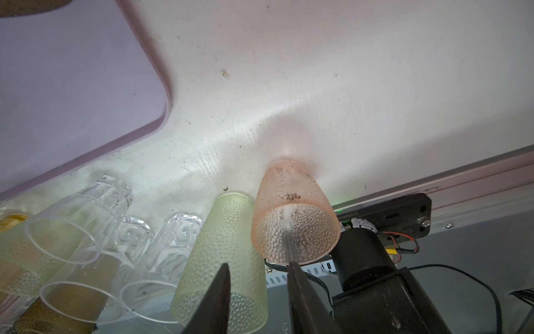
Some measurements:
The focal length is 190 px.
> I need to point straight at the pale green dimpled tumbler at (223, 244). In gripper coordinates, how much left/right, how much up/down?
Aligning the claw with the pale green dimpled tumbler at (223, 244) in the end effector's frame takes 32 mm to the left and 43 mm down.
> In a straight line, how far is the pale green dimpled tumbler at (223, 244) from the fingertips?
78 mm in a straight line.
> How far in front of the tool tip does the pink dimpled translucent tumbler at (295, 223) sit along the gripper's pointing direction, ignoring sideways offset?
Approximately 54 mm.
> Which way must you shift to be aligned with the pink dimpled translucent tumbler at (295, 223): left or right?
It's right for the pink dimpled translucent tumbler at (295, 223).
